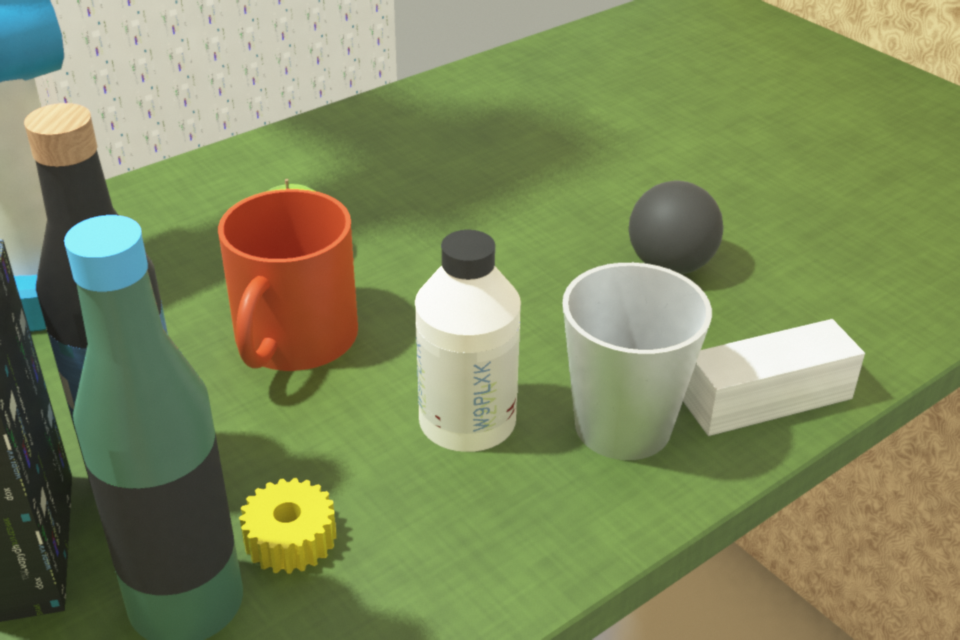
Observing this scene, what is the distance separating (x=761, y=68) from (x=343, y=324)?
55.0cm

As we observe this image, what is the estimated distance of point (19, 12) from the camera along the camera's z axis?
2.264ft

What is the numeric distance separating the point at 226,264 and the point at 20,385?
0.605 ft

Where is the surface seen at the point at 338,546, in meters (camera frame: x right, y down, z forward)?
(-0.078, 0.125, 0.653)

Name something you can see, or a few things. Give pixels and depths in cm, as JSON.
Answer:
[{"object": "ball", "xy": [676, 226], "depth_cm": 80.9}, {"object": "mug", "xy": [291, 290], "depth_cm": 72.8}]

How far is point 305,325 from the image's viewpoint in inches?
29.42

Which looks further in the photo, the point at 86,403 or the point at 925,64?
the point at 925,64

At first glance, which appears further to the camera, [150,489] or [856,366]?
[856,366]

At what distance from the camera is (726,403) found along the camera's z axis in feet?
2.332

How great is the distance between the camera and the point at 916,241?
891 millimetres

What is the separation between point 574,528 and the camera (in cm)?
66.5

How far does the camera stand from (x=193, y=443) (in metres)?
0.531

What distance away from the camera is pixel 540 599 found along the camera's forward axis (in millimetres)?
626

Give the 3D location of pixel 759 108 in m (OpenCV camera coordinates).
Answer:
(0.249, -0.188, 1.053)

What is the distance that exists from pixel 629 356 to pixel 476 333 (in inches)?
3.35

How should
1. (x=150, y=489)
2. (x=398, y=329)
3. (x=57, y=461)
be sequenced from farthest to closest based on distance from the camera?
(x=398, y=329) > (x=57, y=461) > (x=150, y=489)

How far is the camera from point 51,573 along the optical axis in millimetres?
597

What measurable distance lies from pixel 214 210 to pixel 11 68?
23.5 cm
